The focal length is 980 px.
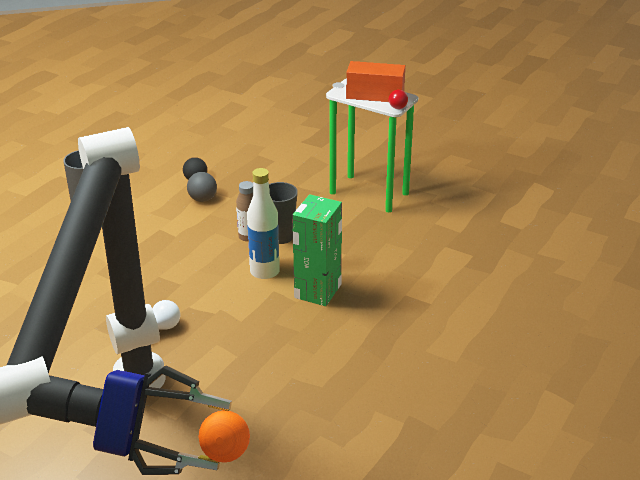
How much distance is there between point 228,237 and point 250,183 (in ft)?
0.449

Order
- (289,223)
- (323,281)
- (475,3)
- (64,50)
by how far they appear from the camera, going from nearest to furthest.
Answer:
(323,281) < (289,223) < (64,50) < (475,3)

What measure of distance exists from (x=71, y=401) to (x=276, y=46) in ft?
6.090

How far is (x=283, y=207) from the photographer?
1997mm

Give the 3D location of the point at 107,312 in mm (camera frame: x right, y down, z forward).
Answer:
(-407, 139, 1878)

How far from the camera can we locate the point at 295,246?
1837mm

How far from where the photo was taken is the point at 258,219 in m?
1.882

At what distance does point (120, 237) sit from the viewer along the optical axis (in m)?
1.506

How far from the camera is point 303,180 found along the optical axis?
2.266m

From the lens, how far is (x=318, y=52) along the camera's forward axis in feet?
9.317

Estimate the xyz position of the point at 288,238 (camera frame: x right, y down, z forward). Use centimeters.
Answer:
(-6.6, -0.3, 205.8)

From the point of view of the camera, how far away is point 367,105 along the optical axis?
6.698 feet

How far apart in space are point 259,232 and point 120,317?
38.4 cm

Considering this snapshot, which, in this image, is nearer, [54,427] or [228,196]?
[54,427]

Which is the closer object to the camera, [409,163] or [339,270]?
[339,270]

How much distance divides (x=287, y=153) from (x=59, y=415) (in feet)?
4.165

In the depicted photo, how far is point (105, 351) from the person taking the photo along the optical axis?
1786mm

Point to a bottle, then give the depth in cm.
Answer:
(263, 229), 189.3 cm

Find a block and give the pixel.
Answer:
(373,80)
